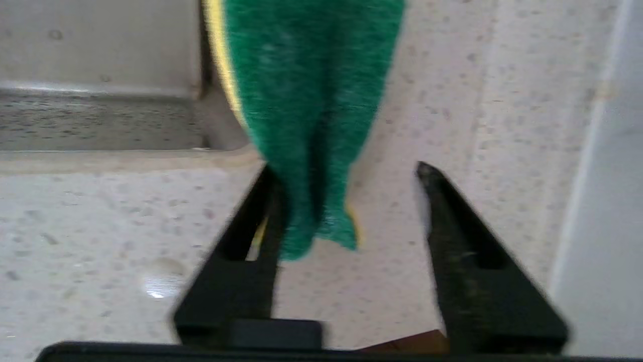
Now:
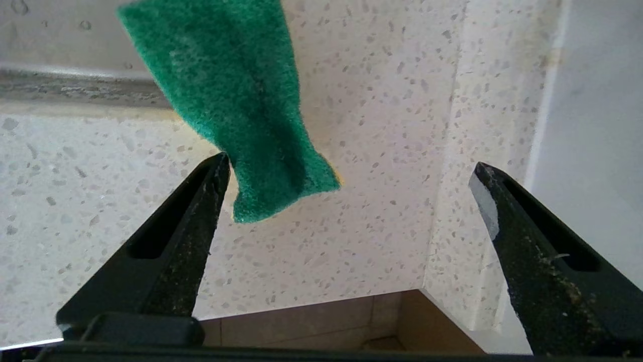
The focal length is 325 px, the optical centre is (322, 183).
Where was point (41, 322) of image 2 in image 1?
out of view
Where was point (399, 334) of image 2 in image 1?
hidden
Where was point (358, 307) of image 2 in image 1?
hidden
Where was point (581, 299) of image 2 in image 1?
on the gripper
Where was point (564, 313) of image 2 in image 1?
on the gripper
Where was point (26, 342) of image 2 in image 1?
out of view
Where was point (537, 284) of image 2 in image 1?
on the gripper
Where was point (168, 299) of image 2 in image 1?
on the gripper
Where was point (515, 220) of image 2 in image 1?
on the gripper
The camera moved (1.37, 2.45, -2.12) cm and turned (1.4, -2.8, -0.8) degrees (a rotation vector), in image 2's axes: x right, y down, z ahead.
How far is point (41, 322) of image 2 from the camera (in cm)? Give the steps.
Same point in image 1: out of view, so can't triangulate
Depth by eye ≈ 14.0 cm
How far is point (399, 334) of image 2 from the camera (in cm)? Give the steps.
Same point in image 1: hidden, so can't triangulate
Depth by eye ≈ 127.5 cm
